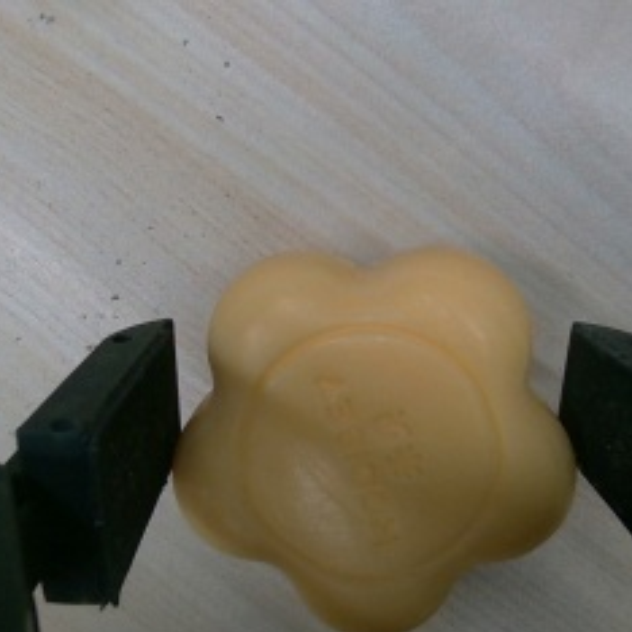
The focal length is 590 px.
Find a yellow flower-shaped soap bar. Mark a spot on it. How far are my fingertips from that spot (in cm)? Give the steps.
Where the fingertips would meet: at (364, 357), depth: about 11.2 cm
Yellow flower-shaped soap bar: at (376, 455), depth: about 7.3 cm
Forward = object depth - fingertip depth = 7.3 - 11.2 = -3.9 cm
Right of the fingertips: about -0.2 cm
Down from the fingertips: about 1.0 cm
Total distance = sqrt(forward^2 + right^2 + down^2) = sqrt((-3.9)^2 + (-0.2)^2 + 1.0^2) = 4.0 cm
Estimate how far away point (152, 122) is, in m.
0.118
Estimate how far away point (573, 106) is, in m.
0.112
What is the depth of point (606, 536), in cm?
11.9
